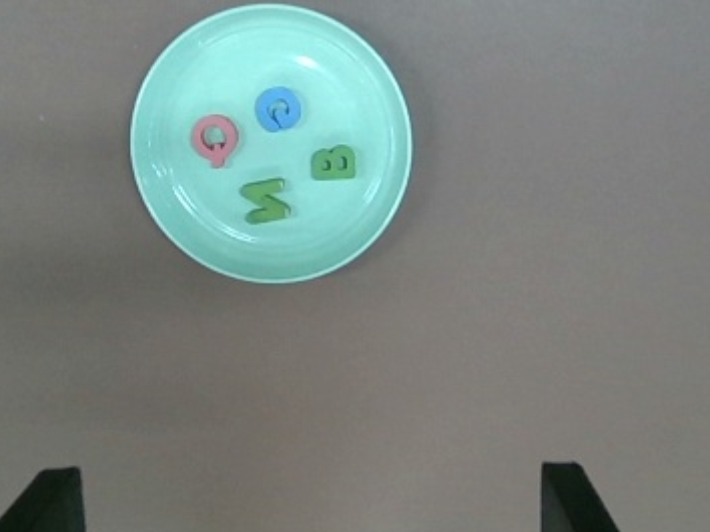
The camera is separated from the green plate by 0.56 meters.
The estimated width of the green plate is 0.20 meters.
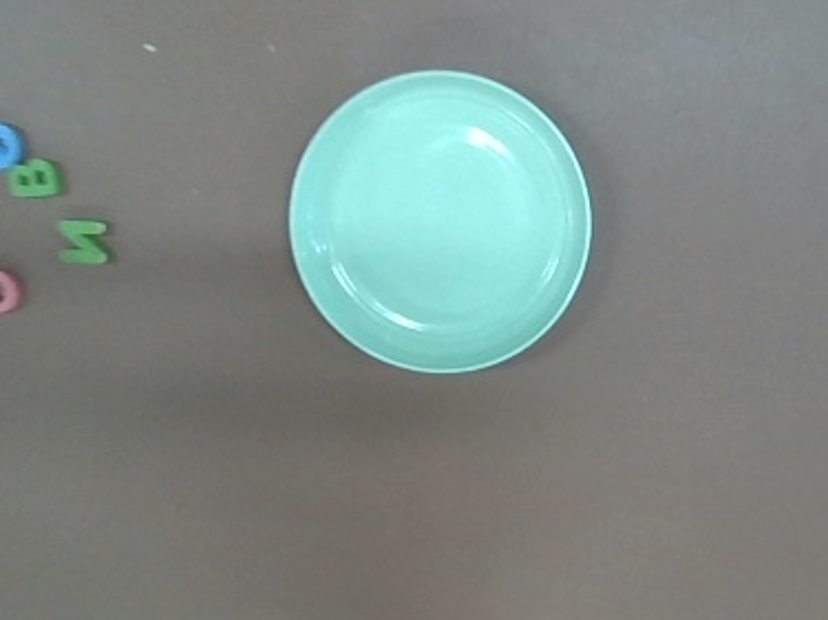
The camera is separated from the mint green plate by 0.58 meters.
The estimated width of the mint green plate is 0.20 meters.
